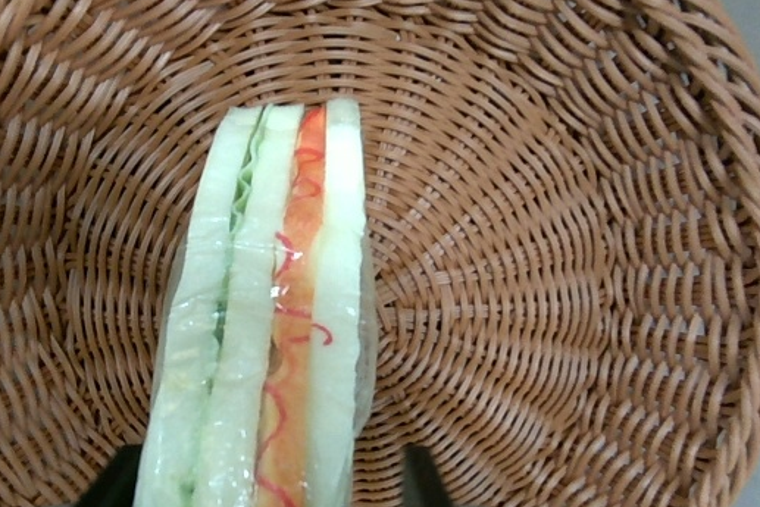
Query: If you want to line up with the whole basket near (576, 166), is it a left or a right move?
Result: right
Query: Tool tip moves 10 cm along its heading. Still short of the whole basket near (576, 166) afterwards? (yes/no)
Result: no
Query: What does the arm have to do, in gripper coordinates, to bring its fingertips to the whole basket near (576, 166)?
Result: 10.9 cm to the right, 8.7 cm up, 6.7 cm forward
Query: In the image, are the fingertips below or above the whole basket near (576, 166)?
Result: below
